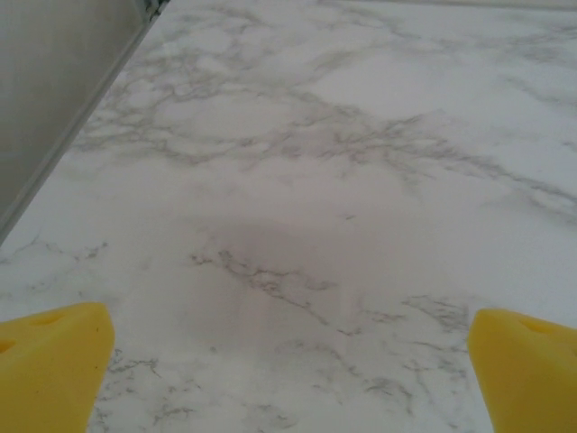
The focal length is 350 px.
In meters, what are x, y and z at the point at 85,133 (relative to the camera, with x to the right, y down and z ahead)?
(-0.177, -0.072, 0.306)

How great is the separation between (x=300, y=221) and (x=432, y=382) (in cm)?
12.4

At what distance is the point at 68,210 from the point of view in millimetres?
263

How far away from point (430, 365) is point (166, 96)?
11.88 inches

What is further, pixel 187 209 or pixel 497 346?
pixel 187 209

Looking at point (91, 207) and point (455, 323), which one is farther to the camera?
point (91, 207)

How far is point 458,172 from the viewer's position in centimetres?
25.9

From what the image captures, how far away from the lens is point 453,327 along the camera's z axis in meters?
0.203

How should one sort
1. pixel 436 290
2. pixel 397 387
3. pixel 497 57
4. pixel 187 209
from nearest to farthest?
pixel 397 387, pixel 436 290, pixel 187 209, pixel 497 57

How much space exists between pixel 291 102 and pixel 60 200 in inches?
7.99

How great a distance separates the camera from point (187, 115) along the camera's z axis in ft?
1.014

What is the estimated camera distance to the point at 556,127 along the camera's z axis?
27.5 centimetres

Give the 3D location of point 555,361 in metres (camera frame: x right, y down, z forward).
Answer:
(0.049, 0.027, 0.063)

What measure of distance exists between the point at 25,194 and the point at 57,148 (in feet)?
0.160

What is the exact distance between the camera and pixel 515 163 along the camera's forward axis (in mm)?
260

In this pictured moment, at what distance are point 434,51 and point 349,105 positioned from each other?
0.362 ft

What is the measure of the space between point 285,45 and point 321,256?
233 mm

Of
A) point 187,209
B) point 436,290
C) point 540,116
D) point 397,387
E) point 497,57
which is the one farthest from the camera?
point 497,57

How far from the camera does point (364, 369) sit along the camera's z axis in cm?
19.4

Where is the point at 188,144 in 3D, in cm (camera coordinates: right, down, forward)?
(-8.1, -5.9, 29.0)

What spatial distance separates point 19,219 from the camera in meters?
0.263

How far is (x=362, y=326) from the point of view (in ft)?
0.677

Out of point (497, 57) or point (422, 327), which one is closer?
point (422, 327)
